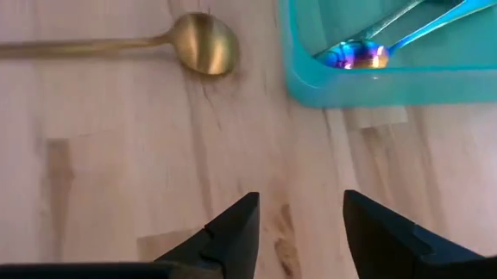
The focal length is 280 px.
Counting pixel columns from the left edge, does the teal-handled spoon seen at [358, 52] come before the middle column?
Answer: no
As a shutter curtain closes across the frame starting from the right, which is hidden last, the gold spoon seen at [200, 37] or the handle seen at [41, 48]?
Answer: the handle
Which direction, right or left in the image, do you nudge the gold spoon seen at [200, 37] to move it nearer the handle seen at [41, 48]?
Answer: left
With the gripper at the image centre, which of its sides is less likely to bump the teal-handled spoon seen at [358, 52], right or left?
Answer: left
